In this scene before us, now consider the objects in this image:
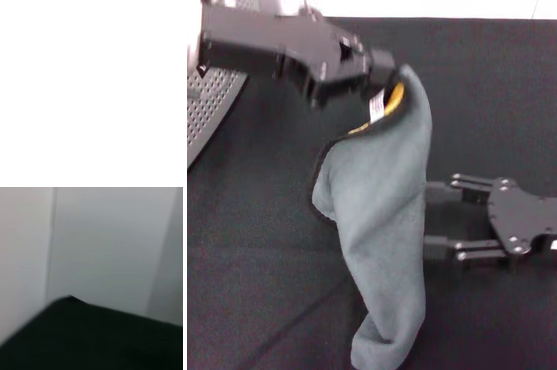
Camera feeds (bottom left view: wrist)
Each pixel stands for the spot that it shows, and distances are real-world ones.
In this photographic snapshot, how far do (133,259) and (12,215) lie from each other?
41.6cm

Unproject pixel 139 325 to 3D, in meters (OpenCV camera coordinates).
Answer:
(0.159, 0.158, 0.783)

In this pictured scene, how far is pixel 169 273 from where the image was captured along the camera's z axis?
4.112 feet

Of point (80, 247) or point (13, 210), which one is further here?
point (80, 247)

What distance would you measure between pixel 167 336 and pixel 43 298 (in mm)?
452

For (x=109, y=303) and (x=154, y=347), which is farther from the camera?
(x=109, y=303)

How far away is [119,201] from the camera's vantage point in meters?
0.771

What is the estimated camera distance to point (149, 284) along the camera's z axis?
0.826m

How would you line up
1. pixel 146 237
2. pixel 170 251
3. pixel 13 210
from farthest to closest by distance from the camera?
pixel 170 251 > pixel 146 237 > pixel 13 210

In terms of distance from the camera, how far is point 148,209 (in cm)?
76.3

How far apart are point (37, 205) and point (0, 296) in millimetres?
293

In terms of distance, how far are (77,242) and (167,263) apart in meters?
0.615

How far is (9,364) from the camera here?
1.785ft

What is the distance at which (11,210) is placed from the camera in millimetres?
601

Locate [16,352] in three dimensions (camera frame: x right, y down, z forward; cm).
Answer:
(-18.9, 18.7, 58.5)

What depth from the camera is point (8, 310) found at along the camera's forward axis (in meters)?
0.681

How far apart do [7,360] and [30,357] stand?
5.6cm

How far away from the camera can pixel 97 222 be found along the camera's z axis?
800 millimetres

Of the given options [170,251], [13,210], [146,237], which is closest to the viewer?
[13,210]

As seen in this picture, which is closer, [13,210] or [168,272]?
[13,210]

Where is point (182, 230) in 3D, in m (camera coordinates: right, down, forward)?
(0.461, -0.242, 1.196)

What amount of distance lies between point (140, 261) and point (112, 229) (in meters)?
0.148

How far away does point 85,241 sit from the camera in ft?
2.700
